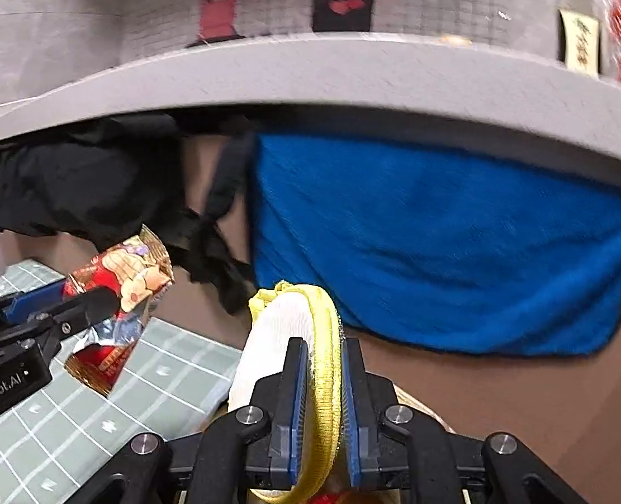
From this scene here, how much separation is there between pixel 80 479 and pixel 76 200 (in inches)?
13.16

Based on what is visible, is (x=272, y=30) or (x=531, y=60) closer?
(x=531, y=60)

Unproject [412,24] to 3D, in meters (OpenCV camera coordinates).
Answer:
(0.234, -0.536, 0.653)

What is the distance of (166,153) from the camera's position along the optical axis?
325 mm

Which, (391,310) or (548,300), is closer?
(548,300)

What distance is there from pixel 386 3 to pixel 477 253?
72.5 cm

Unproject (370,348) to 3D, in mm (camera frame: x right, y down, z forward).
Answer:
(59, 96, 327)

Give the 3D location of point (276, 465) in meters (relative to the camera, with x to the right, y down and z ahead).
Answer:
(-0.008, 0.046, 0.064)

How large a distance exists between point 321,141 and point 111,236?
0.958ft

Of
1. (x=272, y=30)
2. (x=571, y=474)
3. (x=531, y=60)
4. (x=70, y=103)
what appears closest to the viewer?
(x=531, y=60)

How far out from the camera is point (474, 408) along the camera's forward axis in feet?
1.006

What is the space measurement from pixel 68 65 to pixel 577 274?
132.9 cm

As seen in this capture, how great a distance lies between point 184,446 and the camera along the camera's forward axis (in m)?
0.070

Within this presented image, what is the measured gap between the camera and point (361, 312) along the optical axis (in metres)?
0.301

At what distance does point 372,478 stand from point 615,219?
10.54 inches

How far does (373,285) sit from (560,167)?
18.4cm

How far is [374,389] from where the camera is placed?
0.089 m

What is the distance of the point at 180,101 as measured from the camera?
0.278 m

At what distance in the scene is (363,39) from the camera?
8.06 inches

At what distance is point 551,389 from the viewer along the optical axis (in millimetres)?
265

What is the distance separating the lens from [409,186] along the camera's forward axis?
24.7 cm

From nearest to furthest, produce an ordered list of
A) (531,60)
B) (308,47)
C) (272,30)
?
(531,60) → (308,47) → (272,30)

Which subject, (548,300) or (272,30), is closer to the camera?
(548,300)
